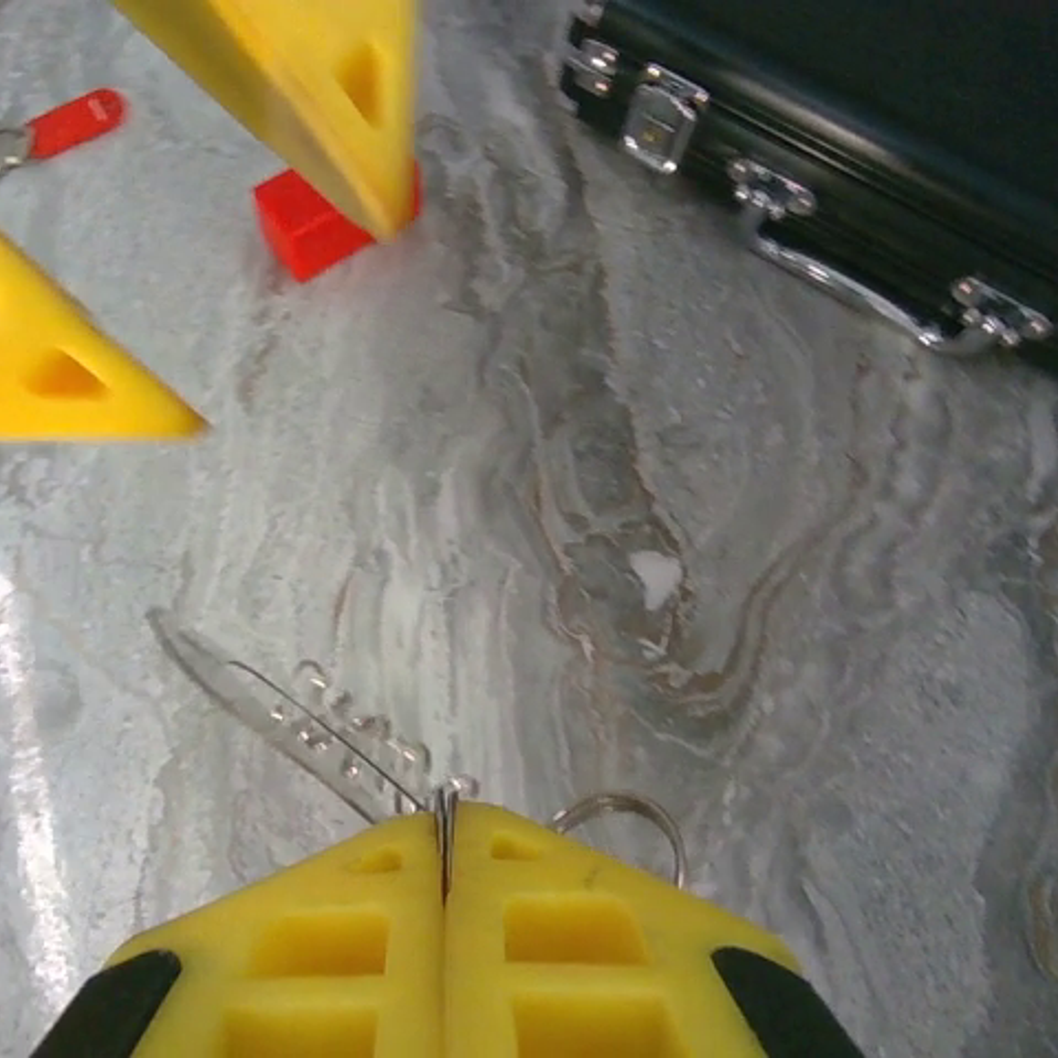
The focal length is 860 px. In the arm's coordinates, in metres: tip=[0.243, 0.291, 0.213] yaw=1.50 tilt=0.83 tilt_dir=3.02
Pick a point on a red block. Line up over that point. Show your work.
Red block: pixel (318, 223)
Going straight down, the gripper lands at: (410, 873)
Gap right in the image ~ -0.034 m
Gap up in the image ~ 0.228 m
Image right, in the arm's axes = (cos(yaw), sin(yaw)) = (cos(1.50), sin(1.50)) = (0.071, 0.997)
Image up, in the arm's axes = (-sin(yaw), cos(yaw)) = (-0.997, 0.071)
Move = gap right * image right + gap up * image up = -0.034 * (0.071, 0.997) + 0.228 * (-0.997, 0.071) = (-0.230, -0.018) m
Goal = tip + move = (0.243, 0.291) + (-0.230, -0.018) = (0.013, 0.273) m
Length of the move = sqrt((-0.230)**2 + (-0.018)**2) = 0.231 m
Lined up before the move (within 0.02 m)? 0.231 >= 0.02, so no
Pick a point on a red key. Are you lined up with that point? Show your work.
Red key: pixel (69, 128)
Going straight down, the gripper lands at: (410, 873)
Gap right in the image ~ -0.145 m
Gap up in the image ~ 0.300 m
Image right, in the arm's axes = (cos(yaw), sin(yaw)) = (cos(1.50), sin(1.50)) = (0.071, 0.997)
Image up, in the arm's axes = (-sin(yaw), cos(yaw)) = (-0.997, 0.071)
Move = gap right * image right + gap up * image up = -0.145 * (0.071, 0.997) + 0.300 * (-0.997, 0.071) = (-0.309, -0.123) m
Goal = tip + move = (0.243, 0.291) + (-0.309, -0.123) = (-0.066, 0.168) m
Length of the move = sqrt((-0.309)**2 + (-0.123)**2) = 0.333 m
Lined up (within 0.02 m)? 0.333 >= 0.02, so no
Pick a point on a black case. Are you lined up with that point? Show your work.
Black case: pixel (871, 135)
Going straight down, the gripper lands at: (410, 873)
Gap right in the image ~ 0.161 m
Gap up in the image ~ 0.235 m
Image right, in the arm's axes = (cos(yaw), sin(yaw)) = (cos(1.50), sin(1.50)) = (0.071, 0.997)
Image up, in the arm's axes = (-sin(yaw), cos(yaw)) = (-0.997, 0.071)
Move = gap right * image right + gap up * image up = 0.161 * (0.071, 0.997) + 0.235 * (-0.997, 0.071) = (-0.223, 0.177) m
Goal = tip + move = (0.243, 0.291) + (-0.223, 0.177) = (0.020, 0.468) m
Length of the move = sqrt((-0.223)**2 + 0.177**2) = 0.285 m
Lined up (within 0.02 m)? 0.285 >= 0.02, so no
